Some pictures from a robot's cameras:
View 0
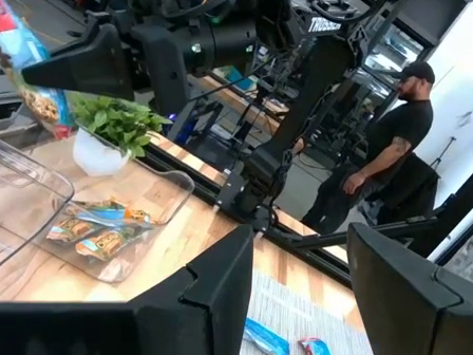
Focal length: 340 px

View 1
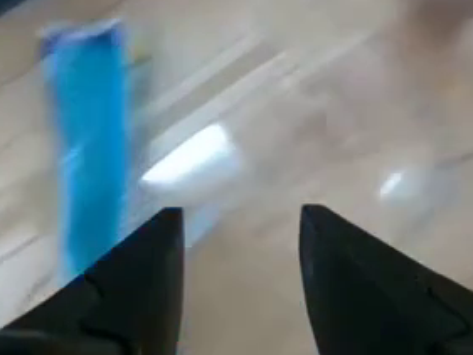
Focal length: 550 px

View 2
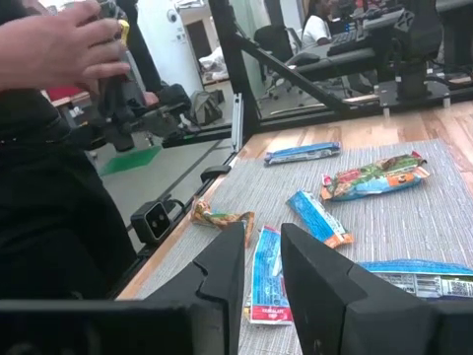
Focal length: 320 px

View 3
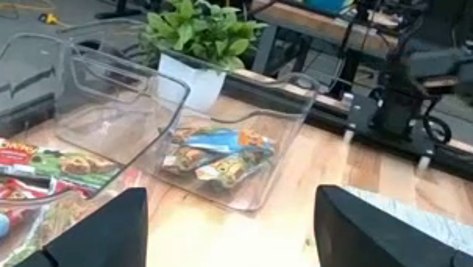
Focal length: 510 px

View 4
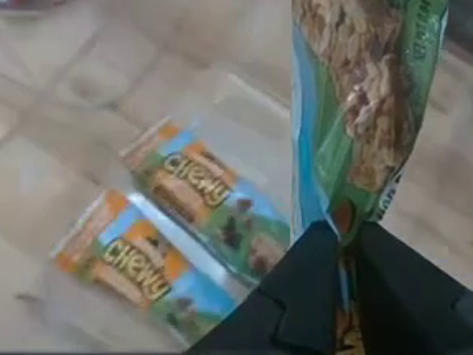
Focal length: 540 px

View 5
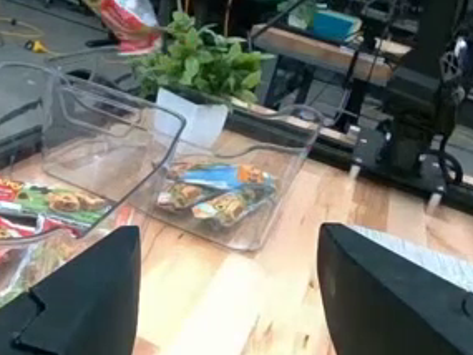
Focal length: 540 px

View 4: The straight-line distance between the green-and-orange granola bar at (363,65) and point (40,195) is 21 centimetres.
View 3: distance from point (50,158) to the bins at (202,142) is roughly 16 centimetres
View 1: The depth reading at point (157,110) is 22 centimetres.
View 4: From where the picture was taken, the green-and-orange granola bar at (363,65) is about 11 centimetres away.
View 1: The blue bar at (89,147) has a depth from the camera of 21 centimetres.
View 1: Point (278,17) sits 23 centimetres from the camera.
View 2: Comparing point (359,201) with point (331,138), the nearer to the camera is point (359,201).
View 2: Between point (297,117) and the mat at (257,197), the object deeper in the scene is point (297,117).
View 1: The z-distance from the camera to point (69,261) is 21 centimetres.
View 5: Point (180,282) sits 42 centimetres from the camera.
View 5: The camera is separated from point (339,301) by 10 centimetres.
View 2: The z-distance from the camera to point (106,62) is 38 centimetres.
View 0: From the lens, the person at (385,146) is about 180 centimetres away.
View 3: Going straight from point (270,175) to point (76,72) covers 25 centimetres.
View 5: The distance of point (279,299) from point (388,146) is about 39 centimetres.
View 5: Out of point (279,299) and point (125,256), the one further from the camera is point (279,299).
